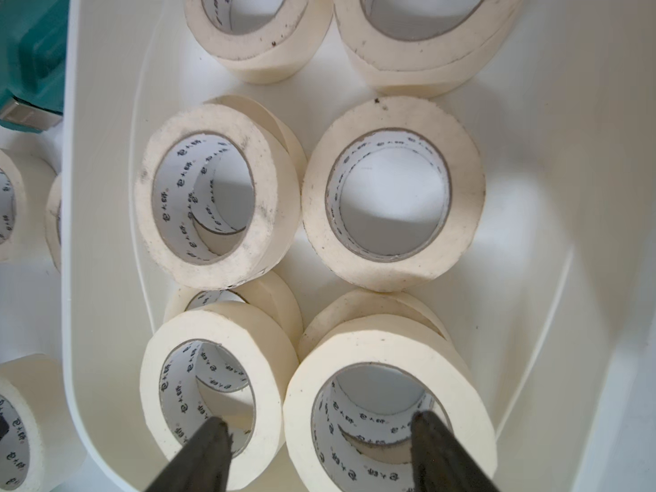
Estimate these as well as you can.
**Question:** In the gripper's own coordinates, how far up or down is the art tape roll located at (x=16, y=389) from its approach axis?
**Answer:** down: 4.9 inches

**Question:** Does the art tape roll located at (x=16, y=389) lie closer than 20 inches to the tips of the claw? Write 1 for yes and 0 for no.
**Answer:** 1

